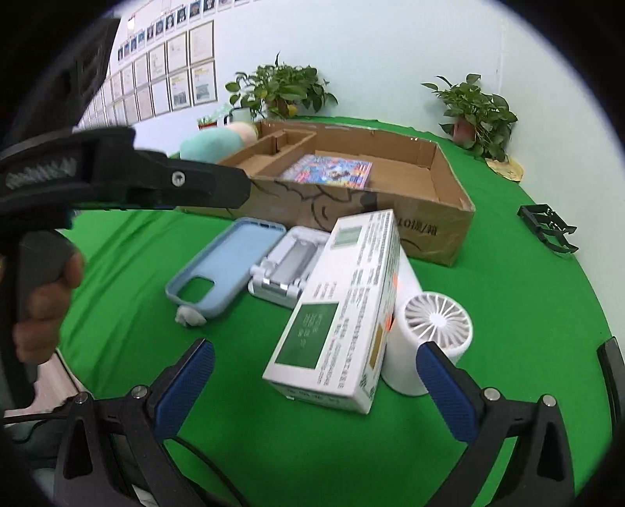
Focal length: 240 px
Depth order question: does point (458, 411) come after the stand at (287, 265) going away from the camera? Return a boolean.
false

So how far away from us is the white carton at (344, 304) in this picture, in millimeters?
about 140 millimetres

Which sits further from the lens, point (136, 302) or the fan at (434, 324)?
point (136, 302)

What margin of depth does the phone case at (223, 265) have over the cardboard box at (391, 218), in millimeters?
about 41 millimetres

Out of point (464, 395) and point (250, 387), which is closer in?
point (464, 395)

